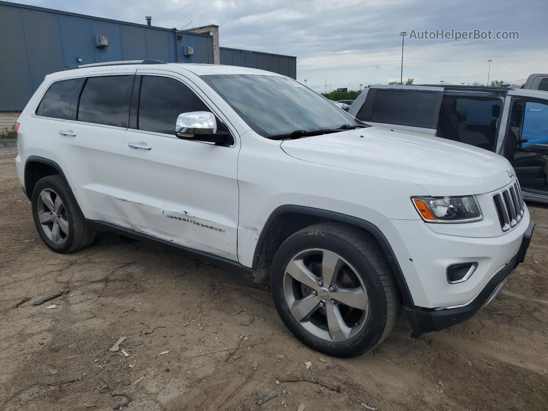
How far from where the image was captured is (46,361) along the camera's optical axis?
280 cm

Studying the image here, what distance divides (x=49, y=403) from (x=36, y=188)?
272cm

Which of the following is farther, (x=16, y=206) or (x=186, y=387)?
(x=16, y=206)

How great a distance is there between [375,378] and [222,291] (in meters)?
1.58

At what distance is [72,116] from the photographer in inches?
164

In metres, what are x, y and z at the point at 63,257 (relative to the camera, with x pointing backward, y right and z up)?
(-4.52, -2.22, -0.55)

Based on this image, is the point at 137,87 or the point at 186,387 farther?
the point at 137,87

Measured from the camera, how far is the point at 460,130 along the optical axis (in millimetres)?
6559

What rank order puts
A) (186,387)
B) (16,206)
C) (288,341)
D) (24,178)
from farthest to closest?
(16,206), (24,178), (288,341), (186,387)

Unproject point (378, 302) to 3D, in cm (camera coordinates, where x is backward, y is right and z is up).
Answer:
(-248, 60, -56)

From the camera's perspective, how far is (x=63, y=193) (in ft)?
13.8

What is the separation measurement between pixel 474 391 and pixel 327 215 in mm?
1356

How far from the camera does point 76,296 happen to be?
367cm

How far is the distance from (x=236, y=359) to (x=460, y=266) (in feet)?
4.93

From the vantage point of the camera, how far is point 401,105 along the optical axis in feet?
21.7

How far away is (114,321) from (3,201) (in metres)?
4.88

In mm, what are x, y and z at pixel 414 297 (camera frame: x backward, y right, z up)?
(-2420, 791, -518)

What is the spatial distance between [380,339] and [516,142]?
16.6 ft

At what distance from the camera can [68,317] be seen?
3.34 meters

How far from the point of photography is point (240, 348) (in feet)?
9.60

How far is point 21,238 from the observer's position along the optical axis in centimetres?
512

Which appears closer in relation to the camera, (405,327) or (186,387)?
(186,387)

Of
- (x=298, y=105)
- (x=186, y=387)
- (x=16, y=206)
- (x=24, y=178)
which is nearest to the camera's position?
(x=186, y=387)
